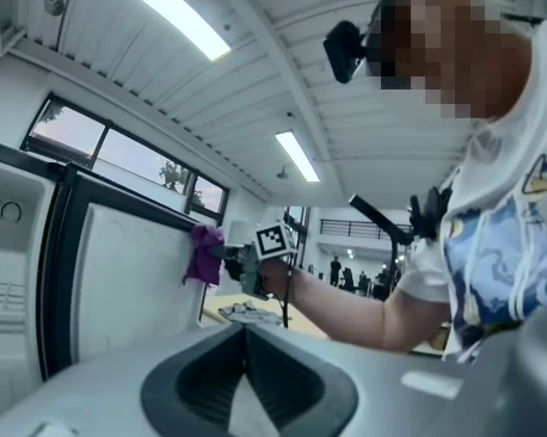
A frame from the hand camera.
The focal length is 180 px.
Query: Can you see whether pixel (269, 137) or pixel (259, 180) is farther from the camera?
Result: Pixel (259, 180).
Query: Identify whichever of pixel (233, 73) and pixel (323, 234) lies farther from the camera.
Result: Pixel (323, 234).
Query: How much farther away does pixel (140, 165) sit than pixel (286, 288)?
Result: 1.75 m.
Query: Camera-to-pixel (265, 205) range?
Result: 4.17 m.
